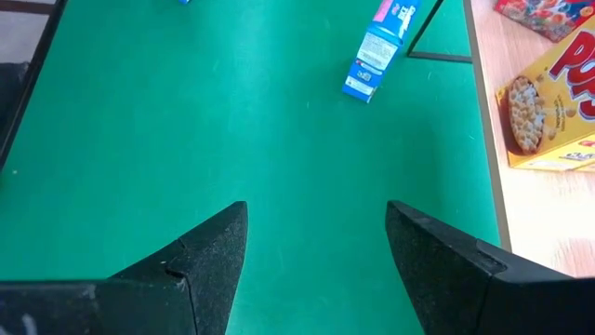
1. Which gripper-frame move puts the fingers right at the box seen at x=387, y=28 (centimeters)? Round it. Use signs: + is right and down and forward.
8, -8, 24
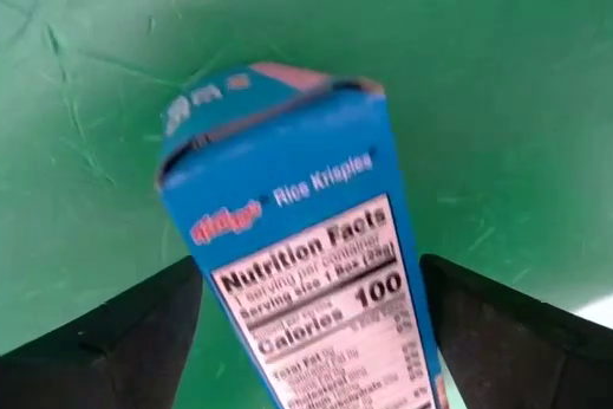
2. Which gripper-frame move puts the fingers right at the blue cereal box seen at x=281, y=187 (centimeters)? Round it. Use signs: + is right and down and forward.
-1, -3, -3
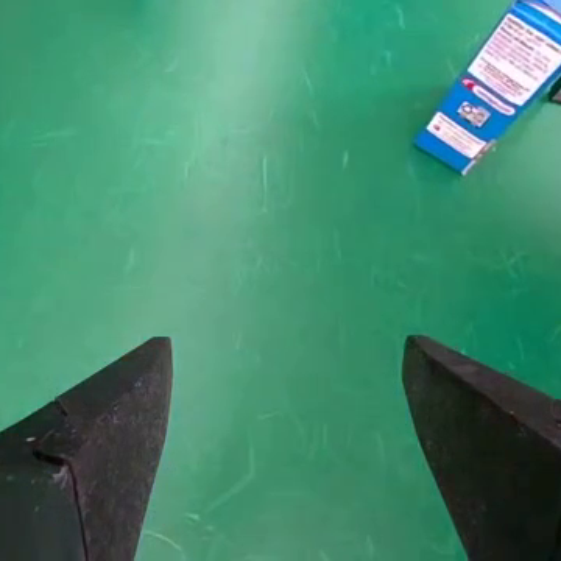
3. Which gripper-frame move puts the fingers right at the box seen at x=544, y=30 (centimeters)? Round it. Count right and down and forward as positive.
13, -8, 18
